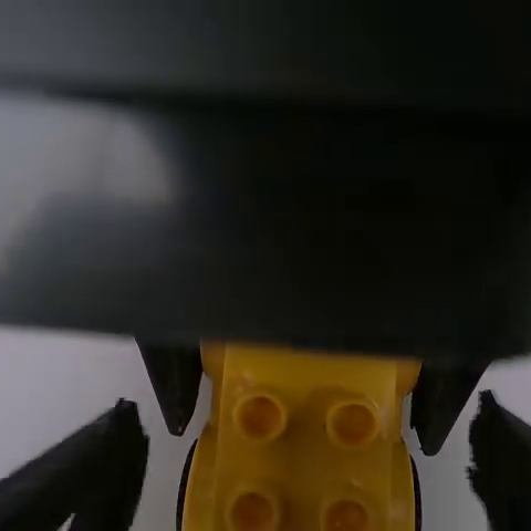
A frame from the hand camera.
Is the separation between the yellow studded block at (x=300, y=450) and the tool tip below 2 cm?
yes
